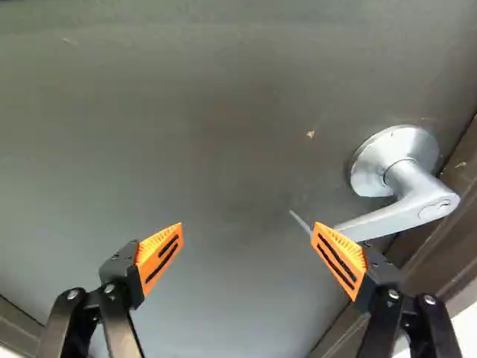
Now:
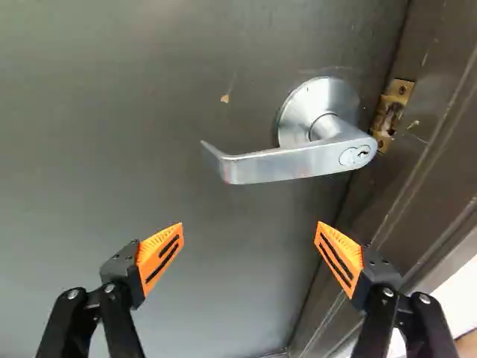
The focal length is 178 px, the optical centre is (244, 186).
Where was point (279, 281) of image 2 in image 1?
[311, 285]
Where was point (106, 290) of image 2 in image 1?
on the gripper
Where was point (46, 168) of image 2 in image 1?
[169, 160]
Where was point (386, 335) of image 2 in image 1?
on the gripper
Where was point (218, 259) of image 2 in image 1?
[266, 254]
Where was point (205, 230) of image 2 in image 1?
[263, 226]
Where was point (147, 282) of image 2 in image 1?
on the gripper
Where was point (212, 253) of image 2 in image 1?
[262, 247]
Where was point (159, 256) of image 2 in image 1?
on the gripper
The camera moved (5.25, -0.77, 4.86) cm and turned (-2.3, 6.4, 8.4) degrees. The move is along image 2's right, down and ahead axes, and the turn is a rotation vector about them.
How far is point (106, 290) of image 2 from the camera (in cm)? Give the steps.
Match in image 1: it moves with the camera, so can't triangulate
Estimated depth ≈ 9.8 cm
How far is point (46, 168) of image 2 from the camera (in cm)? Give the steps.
Match in image 1: (169, 160)
Lens distortion: too large to triangulate
Estimated depth ≈ 14.4 cm
